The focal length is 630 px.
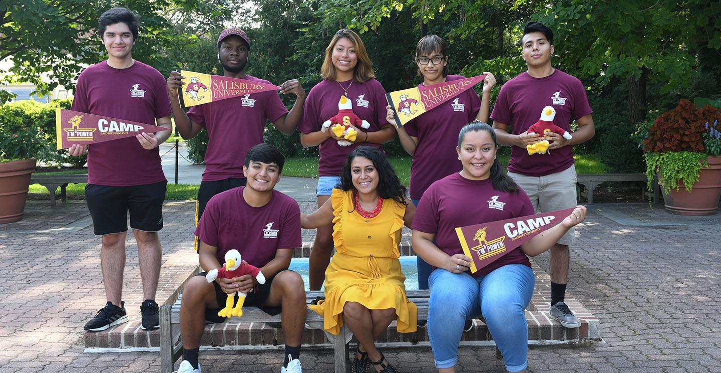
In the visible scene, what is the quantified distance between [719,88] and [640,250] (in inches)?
298

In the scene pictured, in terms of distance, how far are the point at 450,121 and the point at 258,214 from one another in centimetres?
154

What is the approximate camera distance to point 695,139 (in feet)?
29.8

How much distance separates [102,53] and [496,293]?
9694mm

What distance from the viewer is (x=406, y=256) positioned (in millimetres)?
7027

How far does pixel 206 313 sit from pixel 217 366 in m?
0.66

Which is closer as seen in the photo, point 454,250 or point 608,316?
point 454,250

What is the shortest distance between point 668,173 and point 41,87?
37.7 feet

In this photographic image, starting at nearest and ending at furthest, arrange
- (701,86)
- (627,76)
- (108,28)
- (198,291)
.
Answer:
1. (198,291)
2. (108,28)
3. (627,76)
4. (701,86)

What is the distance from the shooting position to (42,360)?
169 inches

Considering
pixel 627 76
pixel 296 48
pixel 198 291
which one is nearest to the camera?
pixel 198 291

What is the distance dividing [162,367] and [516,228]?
7.67 ft

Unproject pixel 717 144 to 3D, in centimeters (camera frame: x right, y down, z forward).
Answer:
(516, -61, 910)

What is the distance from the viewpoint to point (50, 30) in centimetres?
976

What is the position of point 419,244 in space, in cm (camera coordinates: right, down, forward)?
(36, 36, 387)

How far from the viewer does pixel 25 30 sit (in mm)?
9828

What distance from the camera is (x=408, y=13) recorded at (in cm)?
1883

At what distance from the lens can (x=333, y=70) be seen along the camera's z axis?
15.2 feet

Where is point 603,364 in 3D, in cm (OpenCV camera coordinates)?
(158, 116, 410)

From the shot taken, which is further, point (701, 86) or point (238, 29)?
point (701, 86)

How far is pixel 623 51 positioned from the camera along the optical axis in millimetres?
8992

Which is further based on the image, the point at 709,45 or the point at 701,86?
the point at 701,86

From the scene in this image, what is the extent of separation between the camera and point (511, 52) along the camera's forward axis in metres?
18.9
